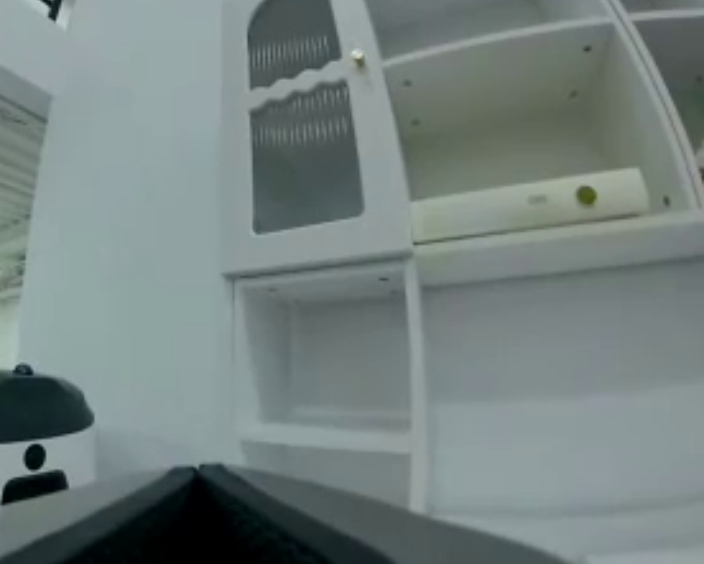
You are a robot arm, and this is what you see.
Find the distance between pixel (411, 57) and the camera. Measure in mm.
~602 millimetres.

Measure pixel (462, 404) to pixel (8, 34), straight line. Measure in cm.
~207 centimetres.

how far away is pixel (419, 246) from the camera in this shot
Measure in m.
~0.55 metres.

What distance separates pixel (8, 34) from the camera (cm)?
~103 centimetres.

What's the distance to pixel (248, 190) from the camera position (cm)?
~62 centimetres.

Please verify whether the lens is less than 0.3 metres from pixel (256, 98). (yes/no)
No.

